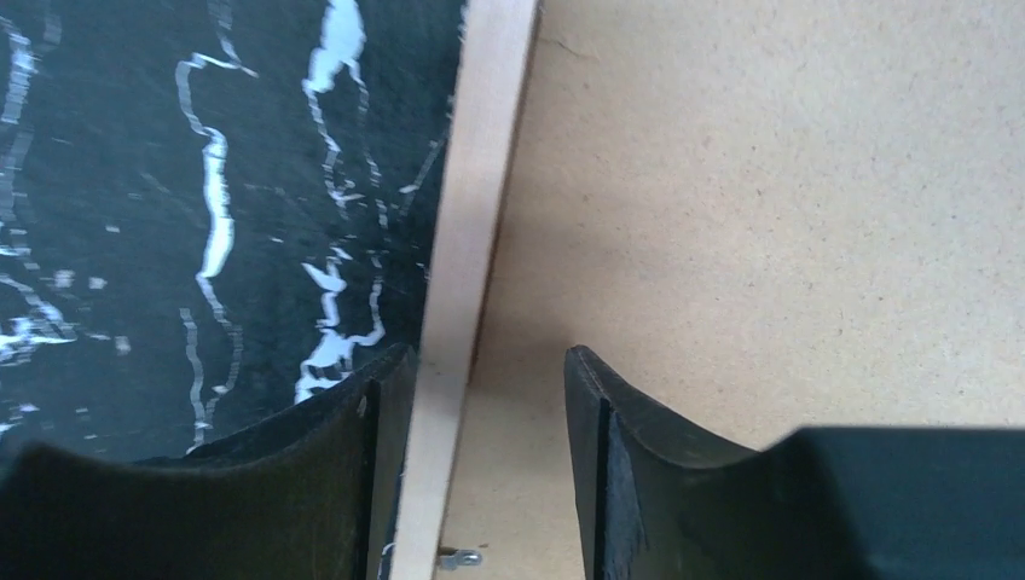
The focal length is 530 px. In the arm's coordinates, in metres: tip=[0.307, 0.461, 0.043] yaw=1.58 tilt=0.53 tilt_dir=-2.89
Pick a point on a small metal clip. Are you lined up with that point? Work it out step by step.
Small metal clip: at (468, 556)
Spot straight below the gripper: (492, 341)
Offset right in the image: about -0.011 m
Offset up in the image: about -0.090 m
Image right, in the arm's axes = (cos(yaw), sin(yaw)) = (cos(1.58), sin(1.58)) = (-0.009, 1.000)
Image up, in the arm's axes = (-sin(yaw), cos(yaw)) = (-1.000, -0.009)
Move = offset right * image right + offset up * image up = -0.011 * (-0.009, 1.000) + (-0.090) * (-1.000, -0.009) = (0.090, -0.010) m
New position = tip + move = (0.307, 0.461) + (0.090, -0.010) = (0.397, 0.451) m
Distance to move = sqrt(0.090^2 + (-0.010)^2) = 0.091 m
Lined up (within 0.02 m)? 0.091 >= 0.02, so no
